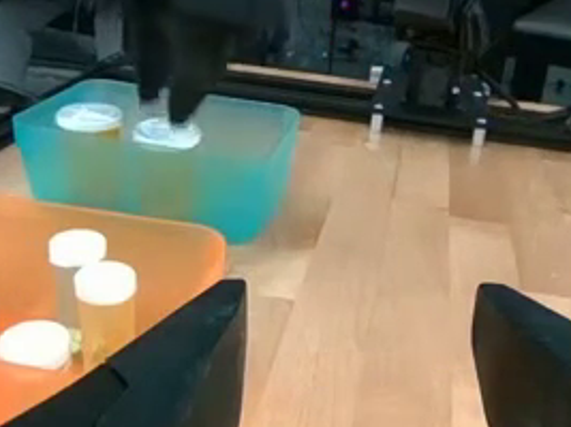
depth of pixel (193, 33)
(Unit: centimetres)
41.0 cm
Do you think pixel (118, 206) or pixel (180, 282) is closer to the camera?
Pixel (180, 282)
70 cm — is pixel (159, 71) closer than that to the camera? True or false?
True
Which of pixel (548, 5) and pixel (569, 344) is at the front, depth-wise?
Pixel (569, 344)
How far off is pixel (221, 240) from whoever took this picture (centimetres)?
34.1 cm
